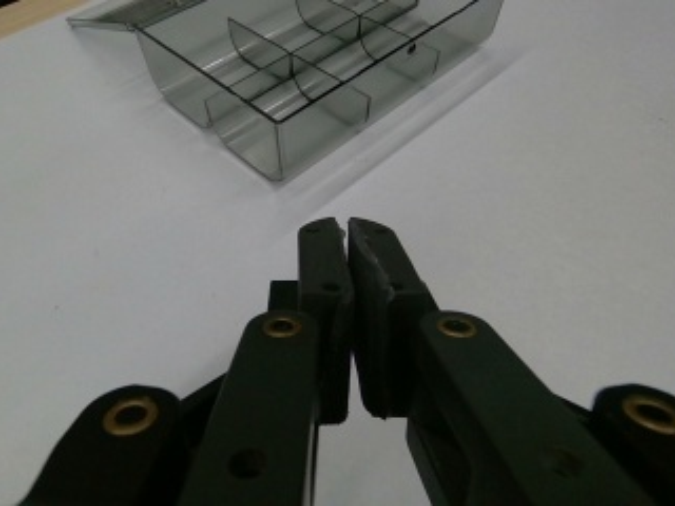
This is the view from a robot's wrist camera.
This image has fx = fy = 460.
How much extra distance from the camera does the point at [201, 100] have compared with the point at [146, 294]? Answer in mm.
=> 39 mm
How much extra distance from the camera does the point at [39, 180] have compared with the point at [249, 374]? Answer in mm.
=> 173 mm
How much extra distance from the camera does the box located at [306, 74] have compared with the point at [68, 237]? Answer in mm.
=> 58 mm
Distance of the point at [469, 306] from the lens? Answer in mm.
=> 198 mm
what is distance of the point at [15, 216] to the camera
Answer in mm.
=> 222 mm
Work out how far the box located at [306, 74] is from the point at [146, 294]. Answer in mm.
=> 160 mm
